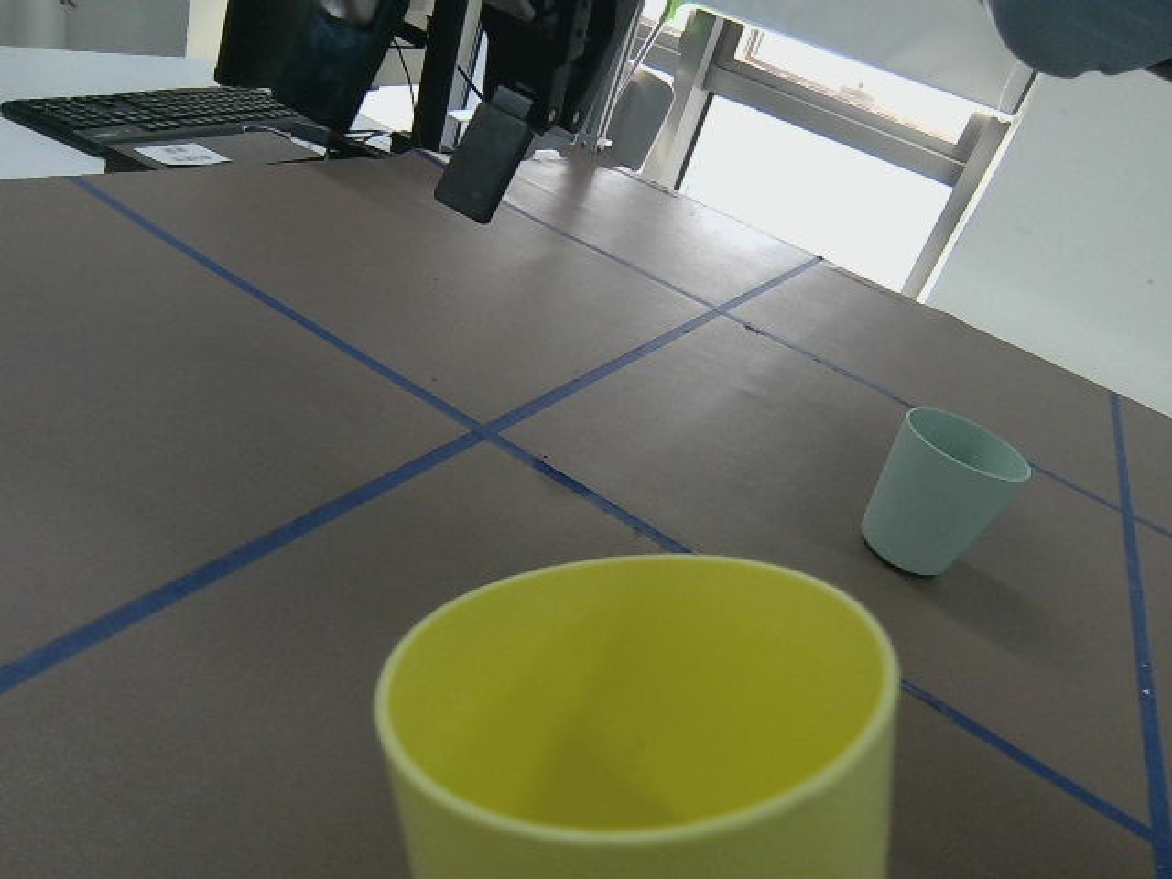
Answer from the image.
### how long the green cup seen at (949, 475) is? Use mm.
101 mm

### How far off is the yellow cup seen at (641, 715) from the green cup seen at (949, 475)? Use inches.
14.8 in

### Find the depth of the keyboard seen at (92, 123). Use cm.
92.8 cm

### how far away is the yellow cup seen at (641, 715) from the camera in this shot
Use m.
0.156 m

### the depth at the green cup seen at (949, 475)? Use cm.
47.7 cm

